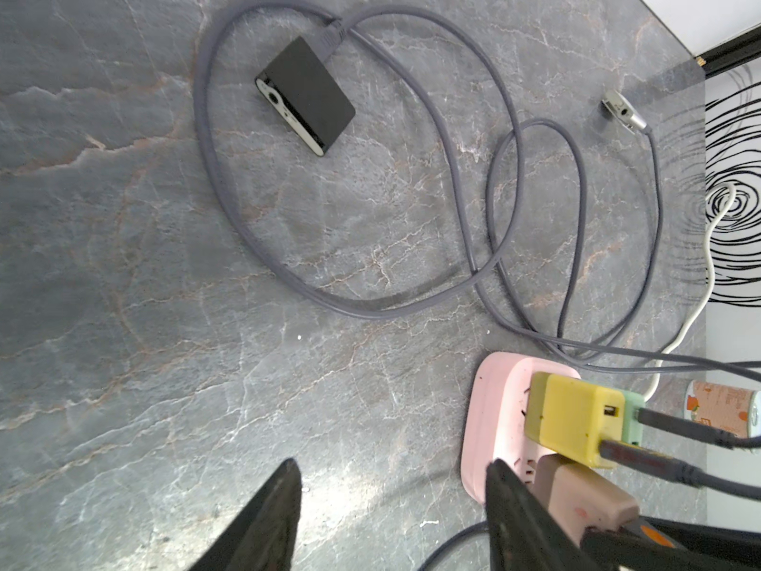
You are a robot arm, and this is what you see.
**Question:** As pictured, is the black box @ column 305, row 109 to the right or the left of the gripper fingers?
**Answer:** left

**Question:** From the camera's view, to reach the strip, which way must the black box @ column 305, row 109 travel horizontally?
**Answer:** right

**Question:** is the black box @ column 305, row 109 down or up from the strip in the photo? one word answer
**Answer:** up

